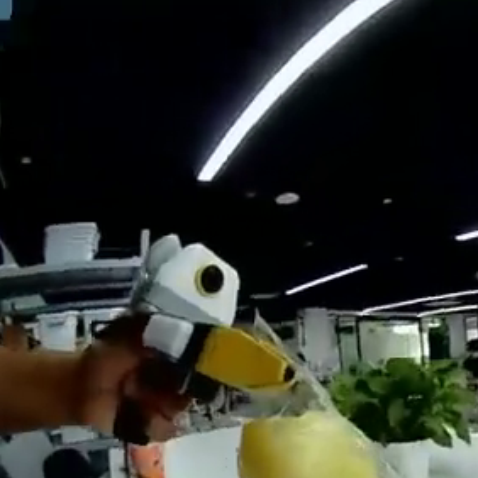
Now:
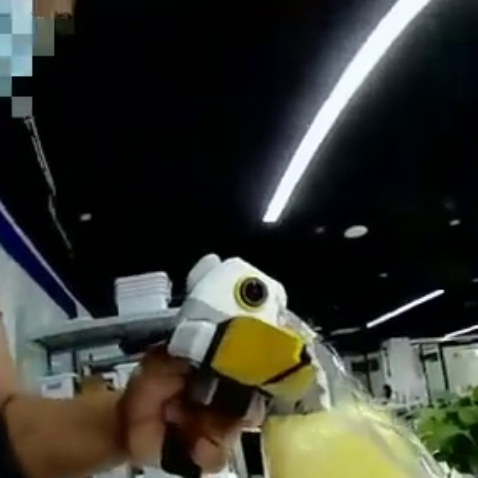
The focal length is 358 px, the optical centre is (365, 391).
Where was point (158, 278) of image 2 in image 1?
[88, 229]
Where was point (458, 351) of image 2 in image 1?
[375, 327]
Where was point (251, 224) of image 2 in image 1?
[186, 181]
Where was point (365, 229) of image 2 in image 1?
[296, 197]
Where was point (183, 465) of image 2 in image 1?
moved
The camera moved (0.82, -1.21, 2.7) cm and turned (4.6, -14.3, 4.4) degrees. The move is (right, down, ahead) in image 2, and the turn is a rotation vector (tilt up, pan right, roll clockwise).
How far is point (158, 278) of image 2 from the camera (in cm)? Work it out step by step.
In image 1: (88, 229)
Lens distortion: too large to triangulate
Estimated depth ≈ 214.5 cm
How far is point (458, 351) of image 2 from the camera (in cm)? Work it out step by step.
In image 1: (375, 327)
Lens distortion: small
Corrected for the turn = (375, 327) rotated by (-4.6, 14.3, -4.4) degrees = (462, 350)
Parallax in x = 462 - 458 = 4 px, too small to triangulate
Estimated depth ≈ 569.3 cm
